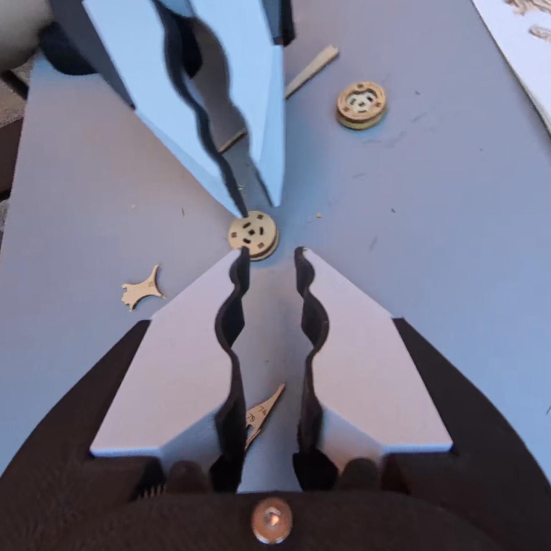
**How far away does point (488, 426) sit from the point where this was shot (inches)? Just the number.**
2.6

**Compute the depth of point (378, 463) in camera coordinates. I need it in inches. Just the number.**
2.5

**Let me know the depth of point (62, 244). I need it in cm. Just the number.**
22.1

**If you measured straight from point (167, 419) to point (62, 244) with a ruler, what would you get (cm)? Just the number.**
19.7

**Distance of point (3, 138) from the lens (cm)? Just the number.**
43.8

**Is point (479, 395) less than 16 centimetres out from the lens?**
Yes.

